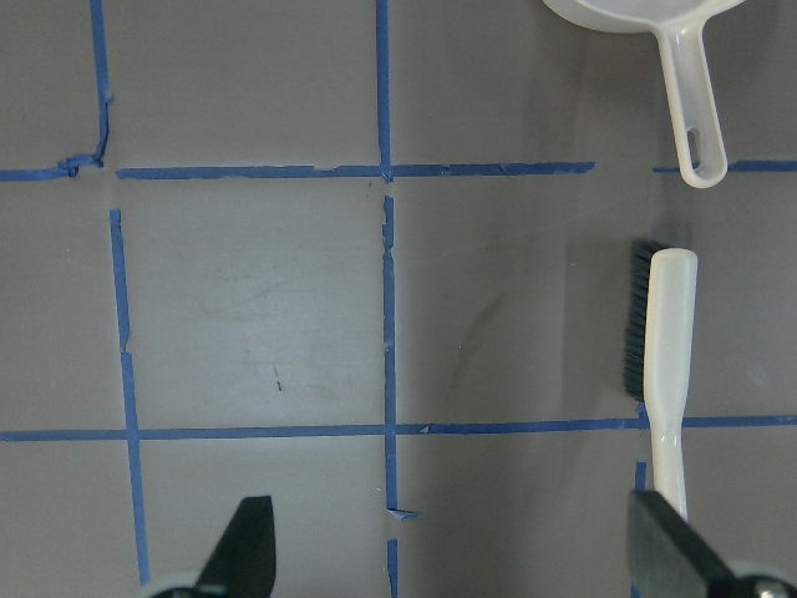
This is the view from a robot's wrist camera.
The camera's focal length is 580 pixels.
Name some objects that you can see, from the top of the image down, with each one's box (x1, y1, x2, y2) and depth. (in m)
1. white plastic strainer: [543, 0, 743, 188]; 0.465 m
2. white brush: [626, 244, 697, 518]; 0.494 m

